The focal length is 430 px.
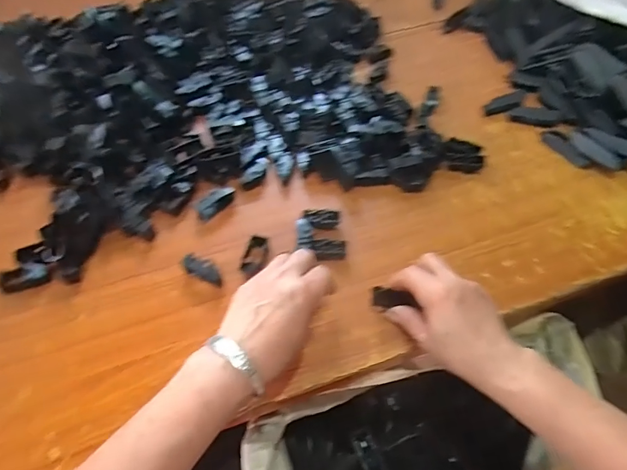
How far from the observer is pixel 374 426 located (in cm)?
46.6

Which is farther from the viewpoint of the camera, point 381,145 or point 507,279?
point 381,145

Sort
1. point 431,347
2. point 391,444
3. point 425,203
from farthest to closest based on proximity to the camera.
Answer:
point 425,203, point 391,444, point 431,347

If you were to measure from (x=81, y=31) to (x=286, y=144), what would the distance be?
1.068 feet

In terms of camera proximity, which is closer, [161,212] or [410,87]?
[161,212]

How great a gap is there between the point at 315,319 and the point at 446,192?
230mm

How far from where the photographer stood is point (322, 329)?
1.443 feet

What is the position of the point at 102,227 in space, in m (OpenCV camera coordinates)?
(-0.239, -0.008, 0.486)

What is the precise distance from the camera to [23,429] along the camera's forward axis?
1.274ft

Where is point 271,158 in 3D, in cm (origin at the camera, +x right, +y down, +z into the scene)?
(-5.4, -10.0, 55.3)

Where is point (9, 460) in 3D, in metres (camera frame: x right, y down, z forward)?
(-0.265, 0.197, 0.376)

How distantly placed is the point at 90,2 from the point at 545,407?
0.909 metres

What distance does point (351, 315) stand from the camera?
44.1 centimetres

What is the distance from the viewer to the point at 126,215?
502 mm

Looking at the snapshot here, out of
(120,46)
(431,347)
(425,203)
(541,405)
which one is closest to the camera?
(541,405)

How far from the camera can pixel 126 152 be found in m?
0.551

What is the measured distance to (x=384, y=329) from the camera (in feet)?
1.428

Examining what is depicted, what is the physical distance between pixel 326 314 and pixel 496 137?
0.338 metres

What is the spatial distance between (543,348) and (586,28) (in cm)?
42.7

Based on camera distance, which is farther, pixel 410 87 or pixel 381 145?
pixel 410 87

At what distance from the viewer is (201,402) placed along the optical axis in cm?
31.0

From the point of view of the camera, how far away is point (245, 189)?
54.0 centimetres

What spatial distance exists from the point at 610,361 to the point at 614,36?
49.4cm
